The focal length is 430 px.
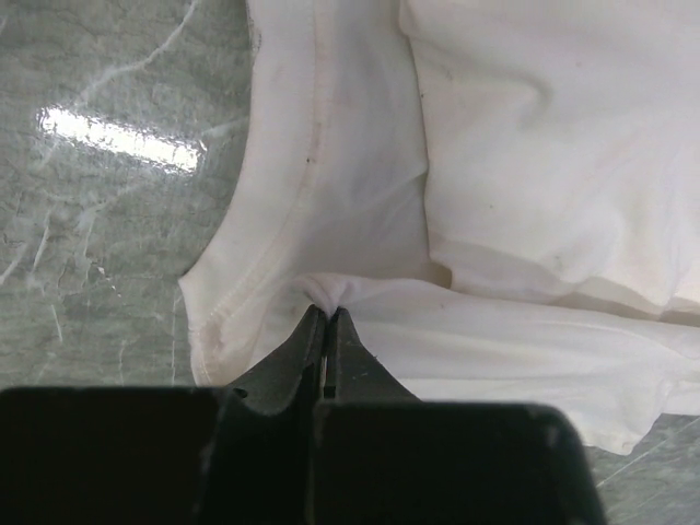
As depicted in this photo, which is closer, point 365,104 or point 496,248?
point 365,104

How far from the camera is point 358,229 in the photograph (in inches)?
6.98

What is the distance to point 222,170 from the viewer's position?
0.522 feet

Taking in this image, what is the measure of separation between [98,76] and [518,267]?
0.18 m

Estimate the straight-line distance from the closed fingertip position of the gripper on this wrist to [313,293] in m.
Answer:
0.01

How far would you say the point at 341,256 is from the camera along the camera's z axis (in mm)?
183

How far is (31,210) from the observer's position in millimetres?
155

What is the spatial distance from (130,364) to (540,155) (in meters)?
0.20

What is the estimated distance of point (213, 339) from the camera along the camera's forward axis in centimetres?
18.9

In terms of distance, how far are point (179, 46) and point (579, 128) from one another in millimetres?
150

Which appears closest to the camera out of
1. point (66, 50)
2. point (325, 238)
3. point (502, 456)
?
point (502, 456)

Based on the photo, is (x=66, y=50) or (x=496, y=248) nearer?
(x=66, y=50)

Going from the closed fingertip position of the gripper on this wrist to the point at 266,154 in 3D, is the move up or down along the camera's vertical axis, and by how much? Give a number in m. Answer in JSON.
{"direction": "up", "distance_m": 0.058}

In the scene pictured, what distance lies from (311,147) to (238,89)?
0.102 ft

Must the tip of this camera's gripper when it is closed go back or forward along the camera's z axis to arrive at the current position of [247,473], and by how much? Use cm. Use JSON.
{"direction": "back", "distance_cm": 10.2}

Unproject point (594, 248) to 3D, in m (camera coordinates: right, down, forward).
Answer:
(0.117, -0.008, 0.201)

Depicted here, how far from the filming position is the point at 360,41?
0.471ft

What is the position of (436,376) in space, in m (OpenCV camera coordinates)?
(0.044, 0.055, 0.210)

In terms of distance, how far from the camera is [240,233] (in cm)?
17.2

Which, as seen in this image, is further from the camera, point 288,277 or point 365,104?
point 288,277

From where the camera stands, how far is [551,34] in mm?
145

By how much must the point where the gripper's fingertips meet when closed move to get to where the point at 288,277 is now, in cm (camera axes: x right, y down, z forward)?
(-1.9, -1.3, 3.1)

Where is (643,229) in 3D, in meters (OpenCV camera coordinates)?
(0.139, -0.017, 0.199)

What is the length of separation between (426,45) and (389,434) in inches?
5.68

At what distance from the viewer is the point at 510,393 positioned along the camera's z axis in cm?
22.8

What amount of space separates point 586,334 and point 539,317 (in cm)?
3.0

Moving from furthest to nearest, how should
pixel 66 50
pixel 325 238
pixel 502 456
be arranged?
pixel 325 238
pixel 66 50
pixel 502 456
